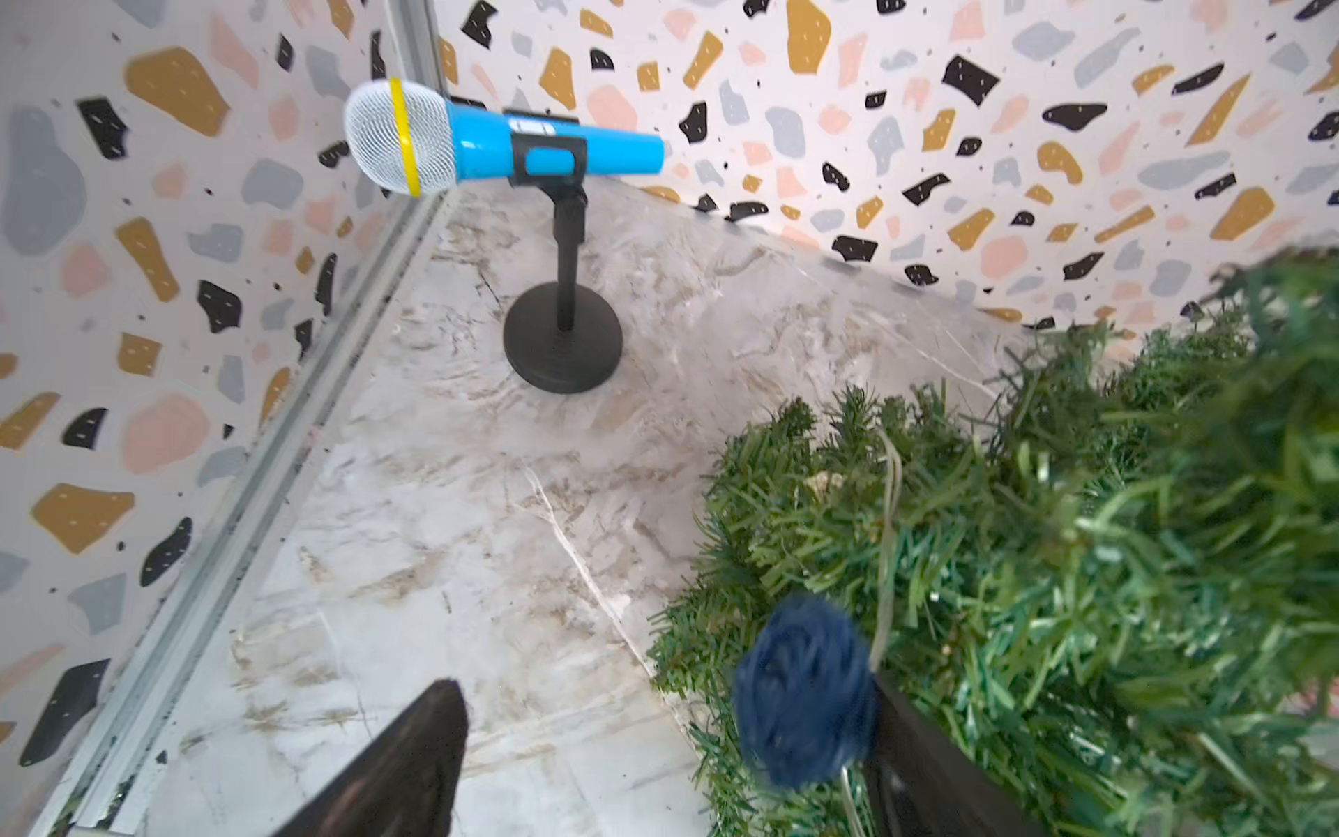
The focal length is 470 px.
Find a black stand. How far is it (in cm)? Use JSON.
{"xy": [560, 329], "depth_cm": 44.6}
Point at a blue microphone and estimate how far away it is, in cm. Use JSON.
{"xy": [425, 144], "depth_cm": 24.7}
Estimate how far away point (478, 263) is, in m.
0.48
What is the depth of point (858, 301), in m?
0.58
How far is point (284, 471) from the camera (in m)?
0.37
